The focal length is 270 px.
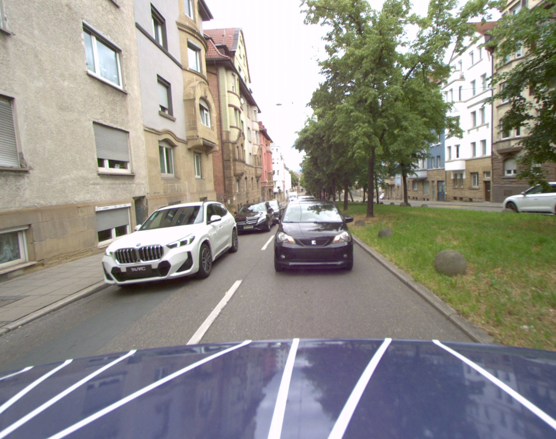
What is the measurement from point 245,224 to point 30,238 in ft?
22.7

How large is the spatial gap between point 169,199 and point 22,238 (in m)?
7.01

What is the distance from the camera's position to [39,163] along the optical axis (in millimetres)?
7350

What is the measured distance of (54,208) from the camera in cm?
780

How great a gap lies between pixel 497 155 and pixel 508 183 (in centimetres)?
296

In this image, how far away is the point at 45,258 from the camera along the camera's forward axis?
24.4 ft

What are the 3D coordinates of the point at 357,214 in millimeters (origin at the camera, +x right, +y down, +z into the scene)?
(5208, -346, 17326)

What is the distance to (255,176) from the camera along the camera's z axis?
37.4 m

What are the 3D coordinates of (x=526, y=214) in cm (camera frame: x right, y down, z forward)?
(1012, -18, 1034)

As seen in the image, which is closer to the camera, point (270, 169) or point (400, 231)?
point (400, 231)

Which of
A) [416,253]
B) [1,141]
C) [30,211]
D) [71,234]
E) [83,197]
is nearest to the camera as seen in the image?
[416,253]

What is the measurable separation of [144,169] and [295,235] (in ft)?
29.9

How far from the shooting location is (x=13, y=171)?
6.83 meters

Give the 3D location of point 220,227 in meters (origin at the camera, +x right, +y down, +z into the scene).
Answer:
(-1.46, 0.18, 7.25)

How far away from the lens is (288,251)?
17.3 ft

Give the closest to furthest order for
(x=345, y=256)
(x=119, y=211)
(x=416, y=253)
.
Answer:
(x=345, y=256), (x=416, y=253), (x=119, y=211)

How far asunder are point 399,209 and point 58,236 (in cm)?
1664

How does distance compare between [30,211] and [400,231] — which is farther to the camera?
[400,231]

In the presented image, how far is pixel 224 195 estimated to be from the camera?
26029mm

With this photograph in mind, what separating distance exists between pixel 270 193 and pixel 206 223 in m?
48.3

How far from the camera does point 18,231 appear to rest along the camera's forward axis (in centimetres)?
682

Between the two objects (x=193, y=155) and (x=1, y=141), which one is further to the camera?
(x=193, y=155)

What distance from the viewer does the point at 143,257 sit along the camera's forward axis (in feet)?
17.5
